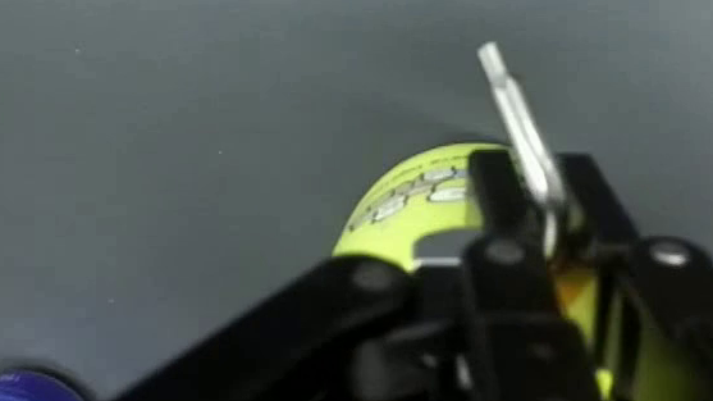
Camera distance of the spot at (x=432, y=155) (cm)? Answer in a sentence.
Along the camera's viewing axis, the spot at (x=432, y=155) is 27.1 centimetres out.
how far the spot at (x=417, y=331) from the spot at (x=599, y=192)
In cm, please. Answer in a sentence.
The actual distance between the spot at (x=417, y=331) and the spot at (x=599, y=192) is close to 4.6 centimetres.
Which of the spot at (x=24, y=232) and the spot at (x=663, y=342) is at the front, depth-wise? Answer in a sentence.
Weighing the spot at (x=24, y=232) against the spot at (x=663, y=342) for camera distance, the nearer is the spot at (x=663, y=342).
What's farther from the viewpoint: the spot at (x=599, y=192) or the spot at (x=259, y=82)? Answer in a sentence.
Of the spot at (x=599, y=192) and the spot at (x=259, y=82), the one with the larger depth is the spot at (x=259, y=82).
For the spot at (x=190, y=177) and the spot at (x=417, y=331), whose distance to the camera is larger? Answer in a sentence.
When the spot at (x=190, y=177) and the spot at (x=417, y=331) are compared by camera distance, the farther is the spot at (x=190, y=177).
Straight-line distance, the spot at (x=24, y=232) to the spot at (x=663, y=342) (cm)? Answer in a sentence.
The spot at (x=24, y=232) and the spot at (x=663, y=342) sit about 23.9 centimetres from each other.
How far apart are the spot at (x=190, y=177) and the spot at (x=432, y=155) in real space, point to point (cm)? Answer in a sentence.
As the crow flies, the spot at (x=190, y=177) to the spot at (x=432, y=155) is 7.6 centimetres.
